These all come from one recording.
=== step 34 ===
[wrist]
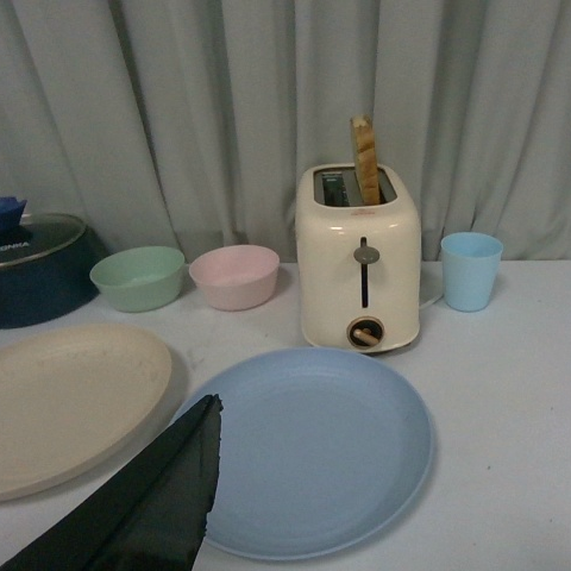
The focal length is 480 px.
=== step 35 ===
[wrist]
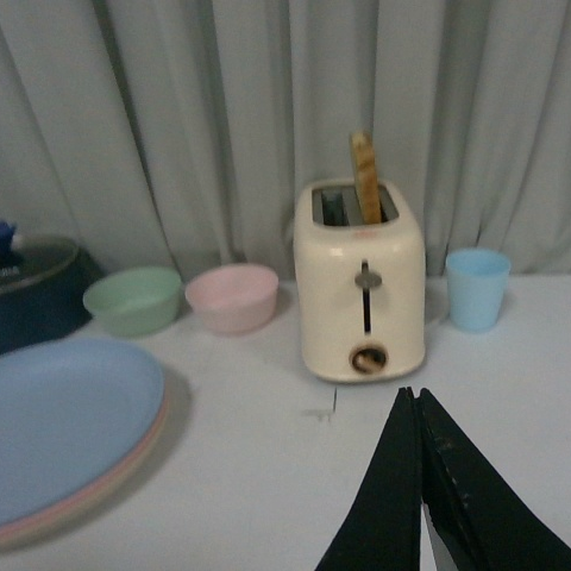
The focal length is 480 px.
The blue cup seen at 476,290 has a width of 0.067 meters.
